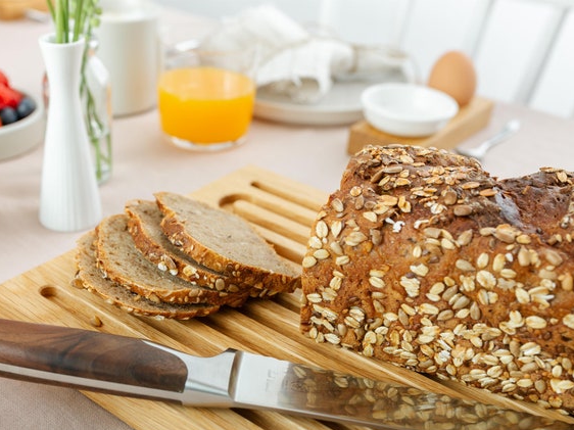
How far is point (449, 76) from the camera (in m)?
0.926
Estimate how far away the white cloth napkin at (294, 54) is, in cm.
96.5
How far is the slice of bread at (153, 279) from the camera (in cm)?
68.3
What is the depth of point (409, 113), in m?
0.899
